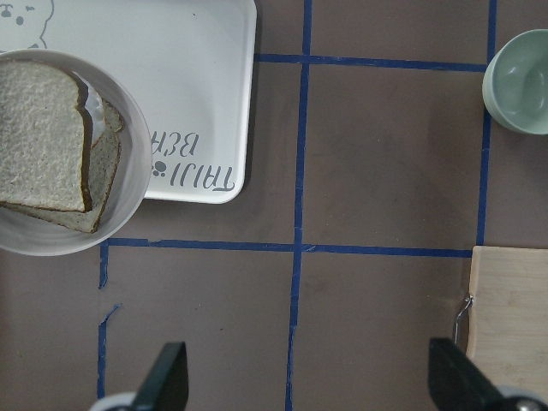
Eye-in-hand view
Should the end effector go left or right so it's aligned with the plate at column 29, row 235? Left.
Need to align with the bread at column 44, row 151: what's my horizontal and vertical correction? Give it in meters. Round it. Left 0.20 m, up 0.09 m.
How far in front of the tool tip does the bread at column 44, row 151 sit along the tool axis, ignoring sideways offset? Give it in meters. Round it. Approximately 0.17 m.
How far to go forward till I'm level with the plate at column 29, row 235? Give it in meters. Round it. Approximately 0.20 m.
